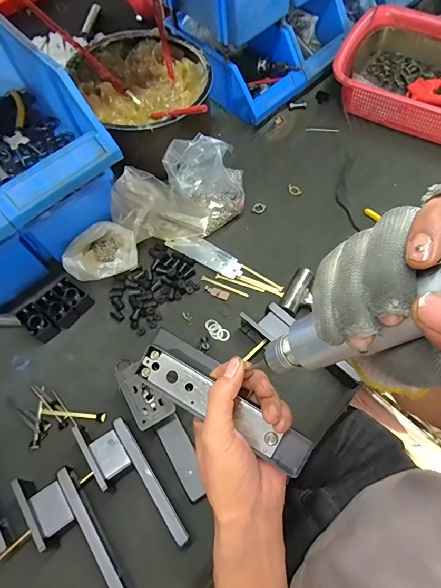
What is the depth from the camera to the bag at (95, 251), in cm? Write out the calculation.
Edge pixels: (62, 255), (137, 255)
Physical size parallel to the image plane ≈ 11.9 cm
Size in pixels = 137 − 62 = 75 px
Focal length ≈ 360 px
Depth = focal length × physical size ÷ size in pixels = 360 × 11.9 ÷ 75 = 57.1 cm
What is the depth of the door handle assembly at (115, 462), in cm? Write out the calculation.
Edge pixels: (112, 423), (182, 548)
Physical size parallel to the image plane ≈ 17.2 cm
Size in pixels = √((182 − 112)² + (548 − 423)²) = 143 px
Depth = focal length × physical size ÷ size in pixels = 360 × 17.2 ÷ 143 = 43.3 cm
